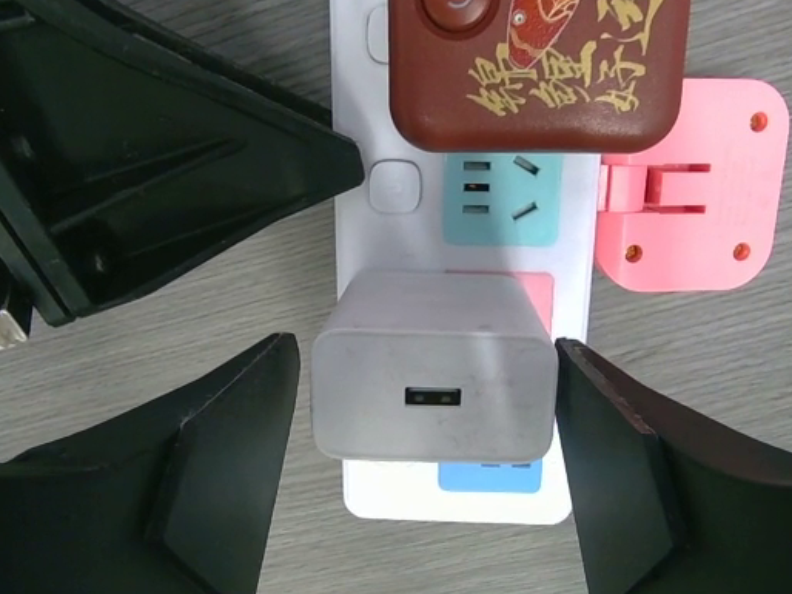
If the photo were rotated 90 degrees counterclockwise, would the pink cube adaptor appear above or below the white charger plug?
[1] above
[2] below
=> [1]
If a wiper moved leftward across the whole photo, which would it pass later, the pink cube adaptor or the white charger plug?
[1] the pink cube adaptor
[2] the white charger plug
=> [2]
